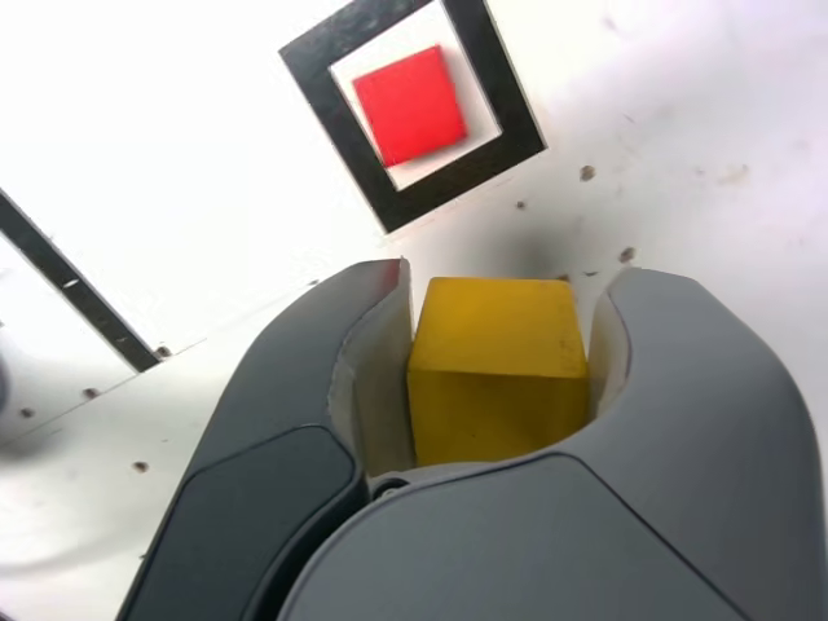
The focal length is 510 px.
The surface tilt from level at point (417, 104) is 1°.
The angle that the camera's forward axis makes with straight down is 27°.
